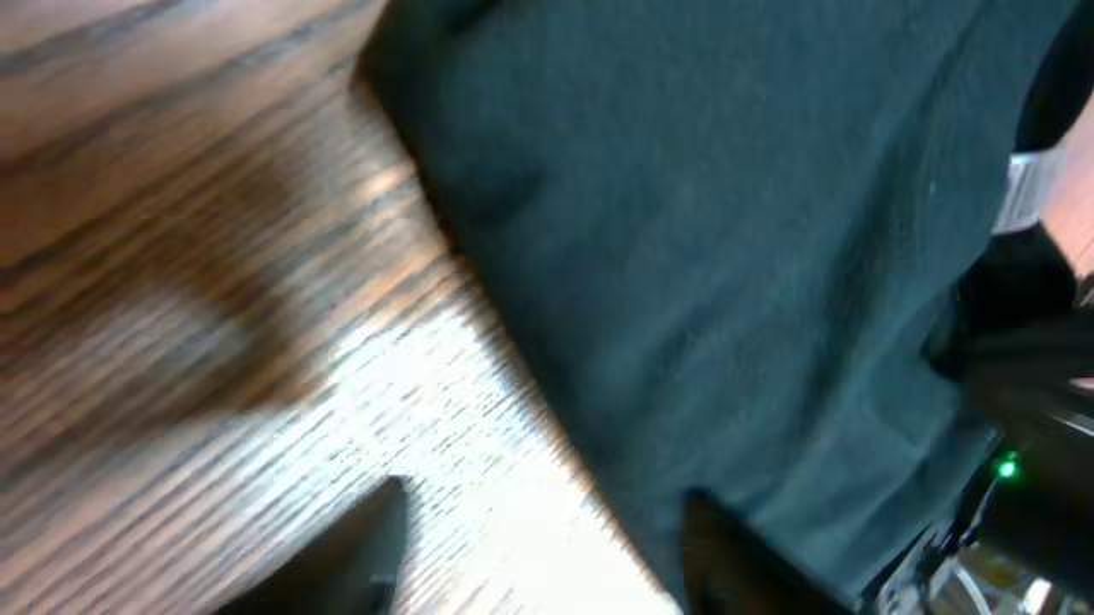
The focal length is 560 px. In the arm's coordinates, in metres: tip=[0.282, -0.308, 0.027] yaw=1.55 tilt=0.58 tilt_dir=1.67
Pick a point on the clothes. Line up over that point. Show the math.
Clothes: pixel (718, 222)
Spot straight below the gripper: (455, 406)
Error right in the picture: about 0.072 m
Error up in the picture: about 0.034 m
Picture right, in the arm's axes = (cos(yaw), sin(yaw)) = (cos(1.55), sin(1.55)) = (0.021, 1.000)
Picture up, in the arm's axes = (-sin(yaw), cos(yaw)) = (-1.000, 0.021)
Move = error right * picture right + error up * picture up = 0.072 * (0.021, 1.000) + 0.034 * (-1.000, 0.021) = (-0.032, 0.073) m
Goal = tip + move = (0.282, -0.308) + (-0.032, 0.073) = (0.250, -0.235) m
Distance to move = sqrt((-0.032)^2 + 0.073^2) = 0.080 m
Lined up to begin with (within 0.02 m)? 0.080 >= 0.02, so no
